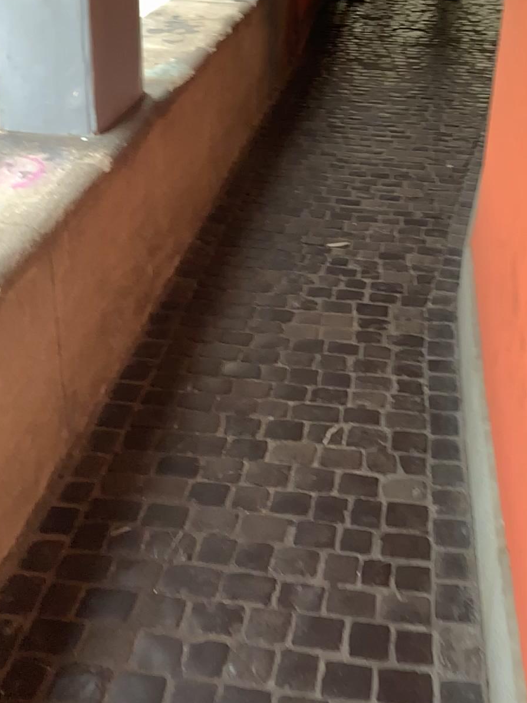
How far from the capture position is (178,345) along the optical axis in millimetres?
2844

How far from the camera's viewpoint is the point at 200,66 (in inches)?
138

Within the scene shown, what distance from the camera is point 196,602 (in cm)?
196

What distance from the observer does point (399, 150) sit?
179 inches

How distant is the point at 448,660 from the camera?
1825 millimetres

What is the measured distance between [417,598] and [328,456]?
0.51 meters

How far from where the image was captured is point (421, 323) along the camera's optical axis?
2969 millimetres

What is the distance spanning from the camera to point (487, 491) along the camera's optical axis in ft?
6.58

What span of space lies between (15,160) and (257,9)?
8.20 ft

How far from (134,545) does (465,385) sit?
1.06m

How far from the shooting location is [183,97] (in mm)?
3236

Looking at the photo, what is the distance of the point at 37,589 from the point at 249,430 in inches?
28.1

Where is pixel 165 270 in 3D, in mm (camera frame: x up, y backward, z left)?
(265, -3122, 321)

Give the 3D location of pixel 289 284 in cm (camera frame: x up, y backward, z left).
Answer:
(23, -323, -9)

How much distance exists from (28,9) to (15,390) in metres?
1.10

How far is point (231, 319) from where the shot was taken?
300cm

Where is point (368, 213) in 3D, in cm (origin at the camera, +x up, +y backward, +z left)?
(56, -382, -43)

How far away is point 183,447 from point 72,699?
78 cm
